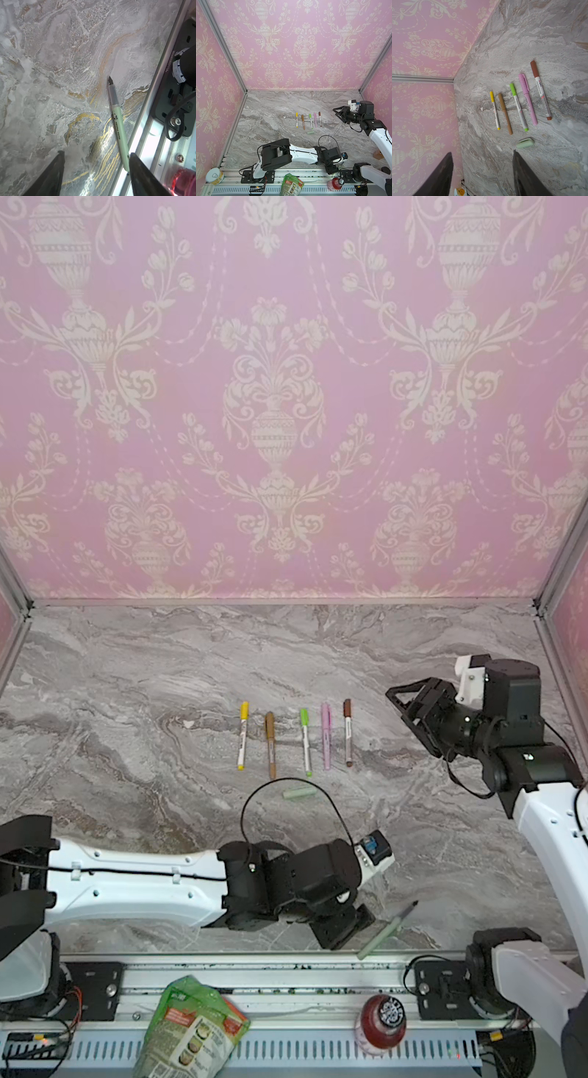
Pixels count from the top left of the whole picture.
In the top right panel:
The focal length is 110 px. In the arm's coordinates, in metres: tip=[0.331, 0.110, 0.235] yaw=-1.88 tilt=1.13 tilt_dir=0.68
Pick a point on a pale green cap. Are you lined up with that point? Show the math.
Pale green cap: at (524, 143)
Where the gripper would land if lowered vertically: (583, 127)
Error right in the picture ~ -0.123 m
Error up in the picture ~ -0.062 m
Picture right, in the arm's axes = (cos(yaw), sin(yaw)) = (cos(-1.88), sin(-1.88)) = (-0.304, -0.953)
Picture up, in the arm's axes = (-sin(yaw), cos(yaw)) = (0.953, -0.304)
Move = error right * picture right + error up * picture up = -0.123 * (-0.304, -0.953) + (-0.062) * (0.953, -0.304) = (-0.022, 0.136) m
New position = tip + move = (0.331, 0.110) + (-0.022, 0.136) = (0.309, 0.246) m
Length of the move = sqrt((-0.022)**2 + 0.136**2) = 0.138 m
Lined up (within 0.02 m)? 0.138 >= 0.02, so no
